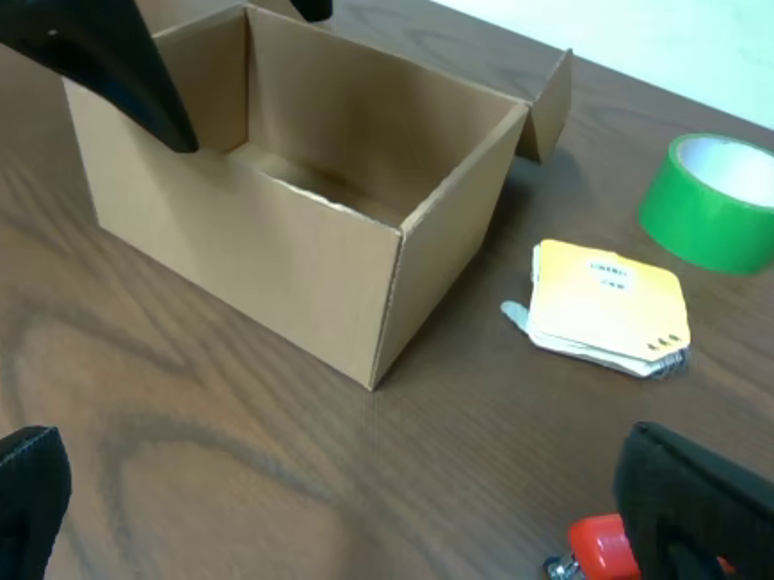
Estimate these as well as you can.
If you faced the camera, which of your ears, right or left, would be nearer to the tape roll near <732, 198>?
Left
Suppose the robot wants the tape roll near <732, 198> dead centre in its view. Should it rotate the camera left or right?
Right
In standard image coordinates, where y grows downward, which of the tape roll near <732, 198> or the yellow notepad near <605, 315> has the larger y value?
The yellow notepad
